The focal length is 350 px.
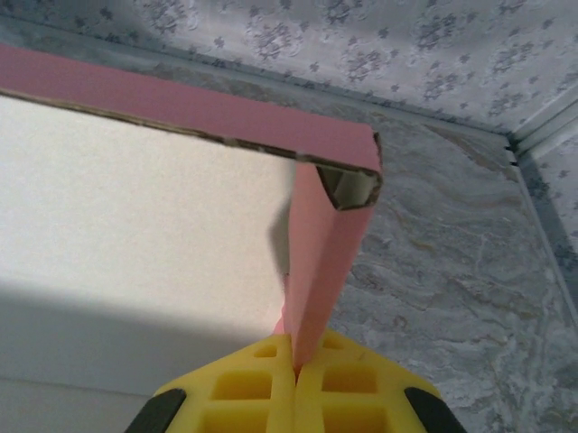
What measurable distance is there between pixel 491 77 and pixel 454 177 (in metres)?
0.144

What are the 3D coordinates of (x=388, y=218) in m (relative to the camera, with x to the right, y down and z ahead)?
(0.106, 0.002, 0.380)

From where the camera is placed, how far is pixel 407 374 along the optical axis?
0.068 metres

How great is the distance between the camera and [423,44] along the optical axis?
41.1 cm

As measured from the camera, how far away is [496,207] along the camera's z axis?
0.446 meters

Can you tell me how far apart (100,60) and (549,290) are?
0.555m

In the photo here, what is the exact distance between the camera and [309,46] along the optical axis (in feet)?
1.328

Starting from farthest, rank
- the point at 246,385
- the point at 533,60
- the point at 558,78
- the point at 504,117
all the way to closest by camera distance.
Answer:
the point at 504,117 → the point at 558,78 → the point at 533,60 → the point at 246,385

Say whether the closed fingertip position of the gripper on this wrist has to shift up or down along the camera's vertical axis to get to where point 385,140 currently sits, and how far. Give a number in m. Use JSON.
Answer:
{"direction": "up", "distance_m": 0.130}

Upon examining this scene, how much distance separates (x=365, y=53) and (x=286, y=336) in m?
0.410

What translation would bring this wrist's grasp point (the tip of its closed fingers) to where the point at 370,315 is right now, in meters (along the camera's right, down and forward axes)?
(0.072, 0.054, 0.227)

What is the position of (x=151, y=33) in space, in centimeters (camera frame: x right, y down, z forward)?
(-15.2, -20.1, 38.2)

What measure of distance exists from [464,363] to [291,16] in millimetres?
390

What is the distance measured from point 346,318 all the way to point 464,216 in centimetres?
21.2

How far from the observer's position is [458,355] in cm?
33.1

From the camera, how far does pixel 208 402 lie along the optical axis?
60mm

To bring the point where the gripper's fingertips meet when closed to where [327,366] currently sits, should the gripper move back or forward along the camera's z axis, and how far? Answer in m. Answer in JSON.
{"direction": "back", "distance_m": 0.021}

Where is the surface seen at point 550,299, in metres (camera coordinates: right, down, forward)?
(0.302, 0.095, 0.405)

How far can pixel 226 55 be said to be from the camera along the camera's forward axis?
1.340ft

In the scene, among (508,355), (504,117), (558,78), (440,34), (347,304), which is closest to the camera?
(347,304)

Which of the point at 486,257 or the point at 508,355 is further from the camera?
the point at 486,257

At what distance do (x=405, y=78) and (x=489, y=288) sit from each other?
275 millimetres

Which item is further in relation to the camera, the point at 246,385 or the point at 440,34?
the point at 440,34

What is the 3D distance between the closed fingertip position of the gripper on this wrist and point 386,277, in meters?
0.270

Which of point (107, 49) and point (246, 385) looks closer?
point (246, 385)

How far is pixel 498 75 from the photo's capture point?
0.457 m

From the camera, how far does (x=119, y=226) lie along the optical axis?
0.100 metres
